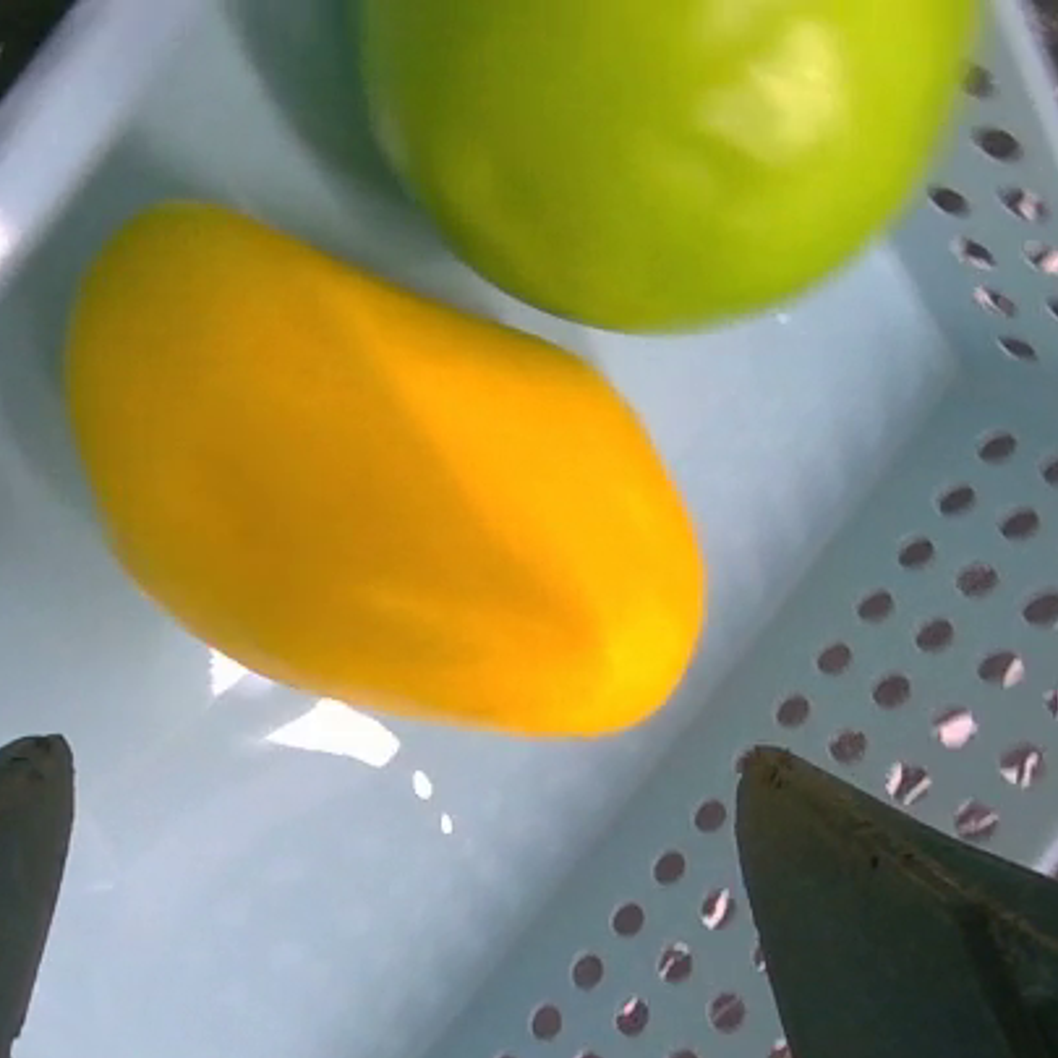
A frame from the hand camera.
The true width of the yellow fruit at (x=374, y=510) is 58 mm.
Along its longest axis, the yellow fruit at (x=374, y=510) measures 101 mm.
Looking at the yellow fruit at (x=374, y=510) and the green fruit at (x=662, y=134), the one further back is the yellow fruit.
